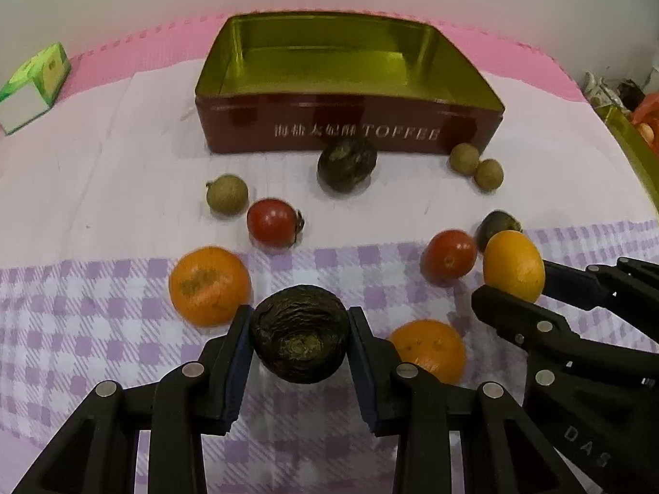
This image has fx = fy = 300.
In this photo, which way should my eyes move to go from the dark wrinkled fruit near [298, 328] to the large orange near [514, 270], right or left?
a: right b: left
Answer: a: right
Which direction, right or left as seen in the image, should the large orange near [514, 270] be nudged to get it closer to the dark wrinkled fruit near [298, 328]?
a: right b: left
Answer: b: left
